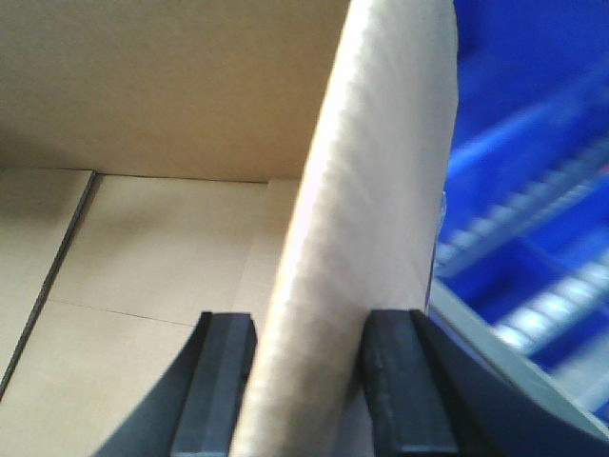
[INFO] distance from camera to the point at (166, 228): 38.9 centimetres.
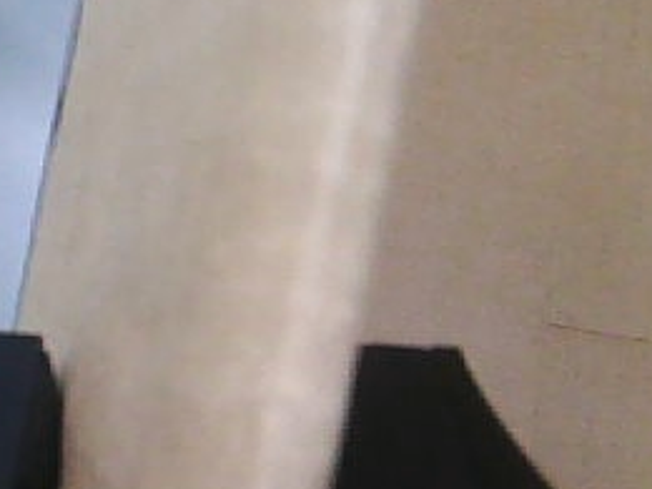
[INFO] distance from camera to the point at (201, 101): 9.6 centimetres.
